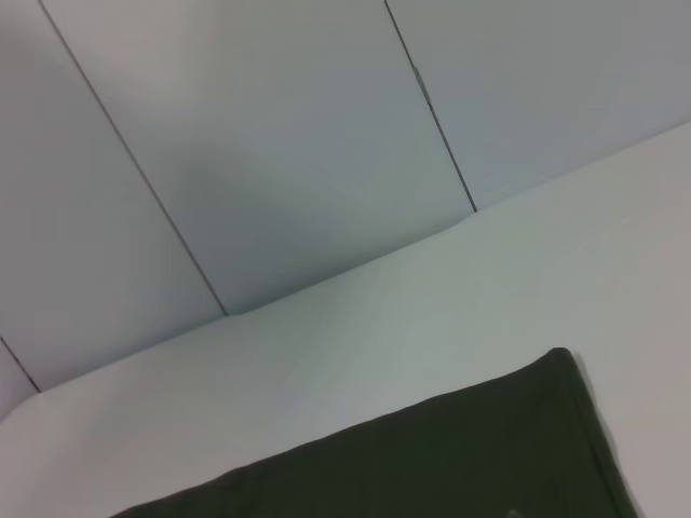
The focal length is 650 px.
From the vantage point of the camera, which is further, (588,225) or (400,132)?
(400,132)

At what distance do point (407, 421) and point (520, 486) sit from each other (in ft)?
0.426

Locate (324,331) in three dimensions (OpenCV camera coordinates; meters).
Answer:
(-0.031, 0.082, 0.750)

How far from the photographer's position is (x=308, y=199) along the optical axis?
2.976 ft

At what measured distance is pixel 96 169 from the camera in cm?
92.4

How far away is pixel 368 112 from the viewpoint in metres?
0.855

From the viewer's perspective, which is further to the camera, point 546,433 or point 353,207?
point 353,207

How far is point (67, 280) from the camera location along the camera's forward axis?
39.18 inches

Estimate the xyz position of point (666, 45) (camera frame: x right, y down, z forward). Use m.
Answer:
(0.375, -0.256, 0.785)

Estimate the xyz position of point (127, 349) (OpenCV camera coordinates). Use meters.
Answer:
(-0.349, 0.138, 1.029)

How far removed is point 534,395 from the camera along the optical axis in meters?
0.459

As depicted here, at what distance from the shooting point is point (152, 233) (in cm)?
95.1

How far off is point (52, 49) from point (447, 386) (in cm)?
69.9

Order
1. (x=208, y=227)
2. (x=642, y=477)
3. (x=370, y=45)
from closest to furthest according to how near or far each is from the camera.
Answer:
(x=642, y=477) → (x=370, y=45) → (x=208, y=227)

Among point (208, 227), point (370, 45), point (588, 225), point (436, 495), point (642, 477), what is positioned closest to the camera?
point (642, 477)

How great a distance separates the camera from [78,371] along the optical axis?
1056 mm

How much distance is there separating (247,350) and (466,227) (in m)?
0.326

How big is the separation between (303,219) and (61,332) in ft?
1.438

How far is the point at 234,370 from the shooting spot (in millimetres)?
769

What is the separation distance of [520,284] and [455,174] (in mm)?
278

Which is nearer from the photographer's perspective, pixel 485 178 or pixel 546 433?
pixel 546 433

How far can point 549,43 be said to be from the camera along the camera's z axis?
0.800 meters
